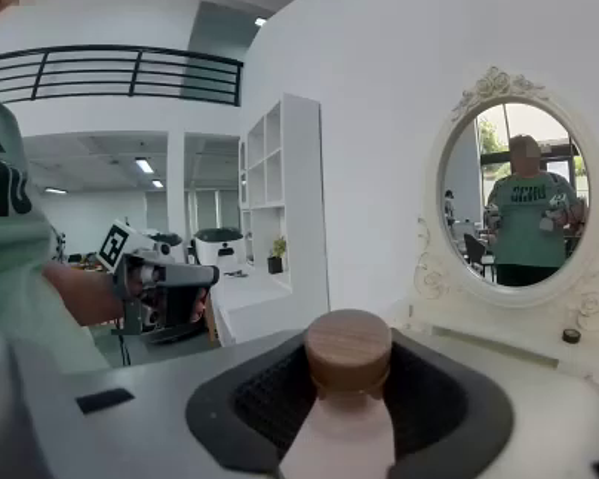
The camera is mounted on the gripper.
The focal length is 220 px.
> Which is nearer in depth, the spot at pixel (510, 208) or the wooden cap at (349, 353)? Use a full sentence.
Comparing how far the spot at pixel (510, 208) and the wooden cap at (349, 353) are from the camera, the nearer is the wooden cap at (349, 353).
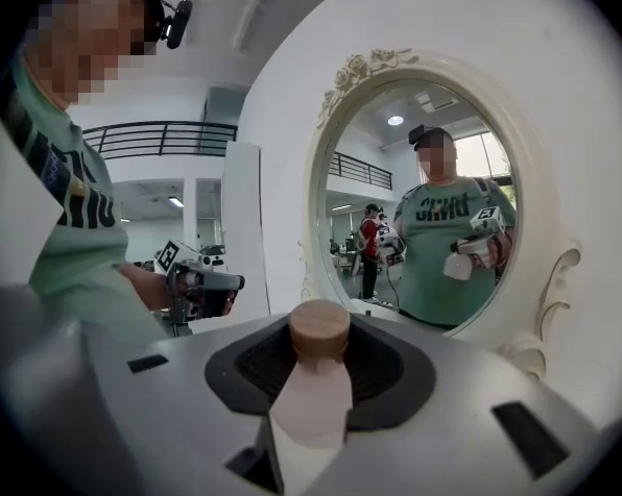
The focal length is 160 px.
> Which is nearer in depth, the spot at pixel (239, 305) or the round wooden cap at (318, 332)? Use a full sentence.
Comparing how far the spot at pixel (239, 305) and the round wooden cap at (318, 332) are from the camera, the nearer is the round wooden cap at (318, 332).
